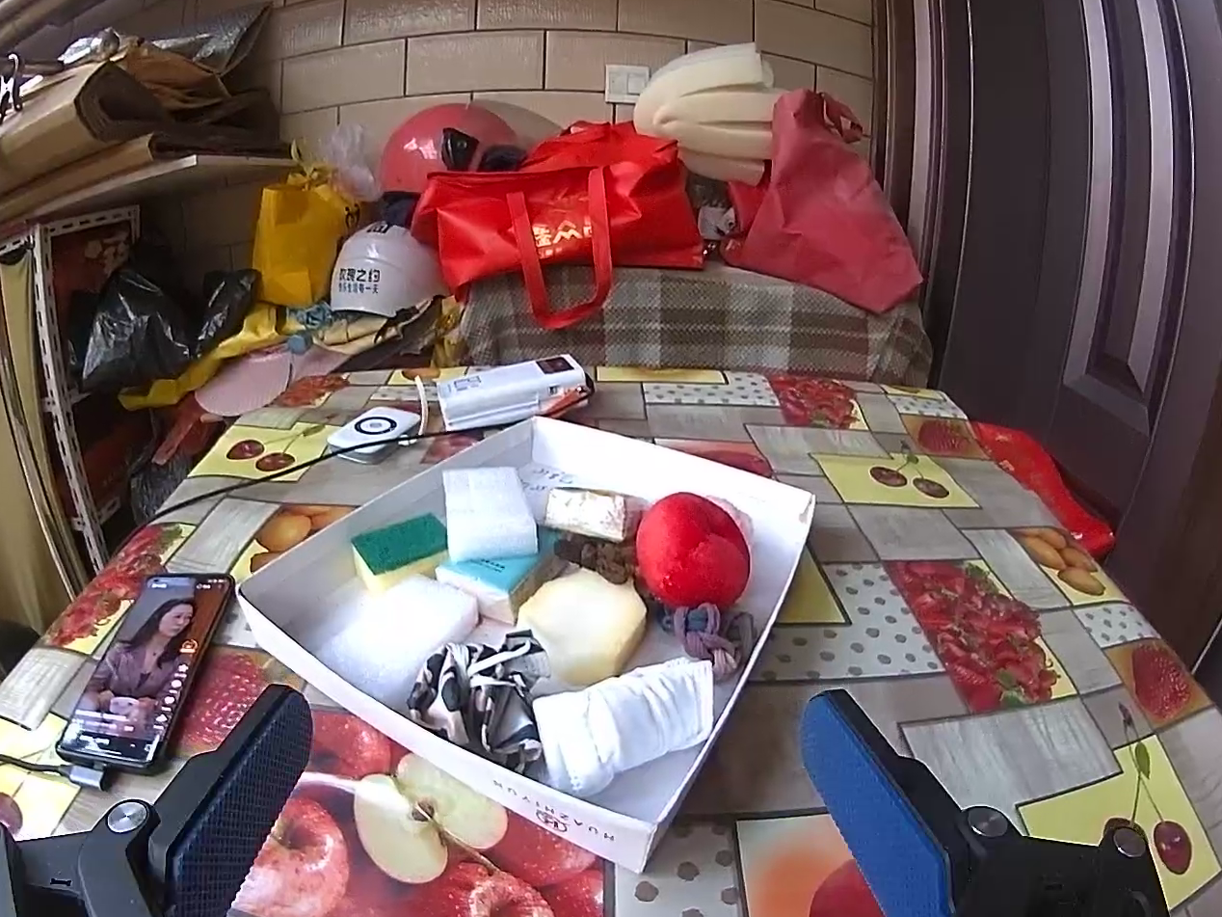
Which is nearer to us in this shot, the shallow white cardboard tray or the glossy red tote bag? The shallow white cardboard tray.
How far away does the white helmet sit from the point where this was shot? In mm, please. Approx. 867 mm.
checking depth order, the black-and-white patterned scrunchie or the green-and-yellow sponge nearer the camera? The black-and-white patterned scrunchie.
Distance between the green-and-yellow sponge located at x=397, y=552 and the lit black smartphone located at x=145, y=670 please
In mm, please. Approx. 170 mm.
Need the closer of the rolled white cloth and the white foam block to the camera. The rolled white cloth.
